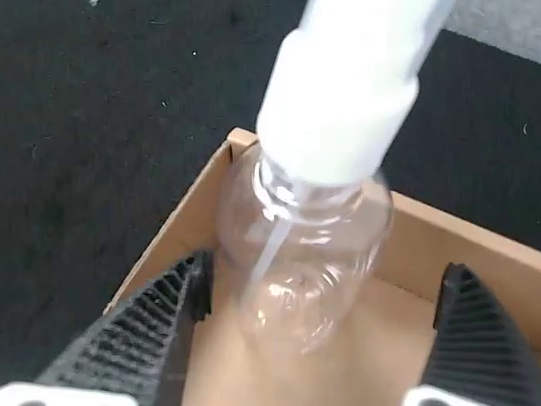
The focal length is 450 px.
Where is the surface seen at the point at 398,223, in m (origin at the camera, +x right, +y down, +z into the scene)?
(0.041, 0.007, 0.149)

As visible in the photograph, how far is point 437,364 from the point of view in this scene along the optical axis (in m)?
0.087

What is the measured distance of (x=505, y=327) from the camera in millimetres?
98

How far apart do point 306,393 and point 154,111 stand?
14.4 centimetres

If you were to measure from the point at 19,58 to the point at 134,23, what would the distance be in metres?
0.064

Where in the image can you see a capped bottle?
[302, 241]

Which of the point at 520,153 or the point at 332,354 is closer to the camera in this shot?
the point at 332,354

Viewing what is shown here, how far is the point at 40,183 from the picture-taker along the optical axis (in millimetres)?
206

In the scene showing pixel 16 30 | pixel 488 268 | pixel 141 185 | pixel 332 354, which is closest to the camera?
pixel 488 268

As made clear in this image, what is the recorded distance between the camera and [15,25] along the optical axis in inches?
9.80

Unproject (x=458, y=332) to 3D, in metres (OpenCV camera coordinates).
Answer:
(0.038, 0.026, 0.096)

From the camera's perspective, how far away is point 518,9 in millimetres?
240

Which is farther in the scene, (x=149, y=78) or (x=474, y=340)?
(x=149, y=78)

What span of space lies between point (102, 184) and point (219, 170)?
0.072 meters

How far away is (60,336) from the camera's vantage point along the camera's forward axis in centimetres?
17.8

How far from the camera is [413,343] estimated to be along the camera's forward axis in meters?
0.173

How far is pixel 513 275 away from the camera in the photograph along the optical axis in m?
0.143

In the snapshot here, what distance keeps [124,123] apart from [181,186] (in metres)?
0.047
